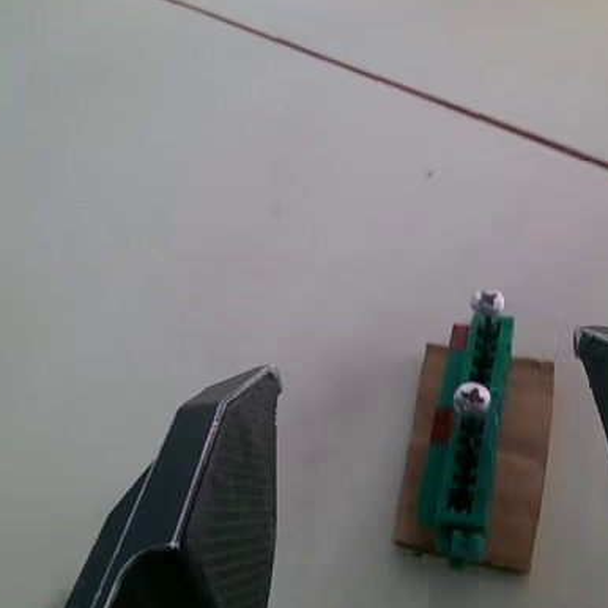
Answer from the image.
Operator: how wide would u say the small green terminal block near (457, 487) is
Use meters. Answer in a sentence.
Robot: I'd estimate 0.013 m.
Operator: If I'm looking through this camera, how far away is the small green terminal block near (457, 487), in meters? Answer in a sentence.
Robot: Its depth is about 0.110 m.
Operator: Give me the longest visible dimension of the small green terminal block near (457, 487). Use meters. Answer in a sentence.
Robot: I'd say 0.048 m.
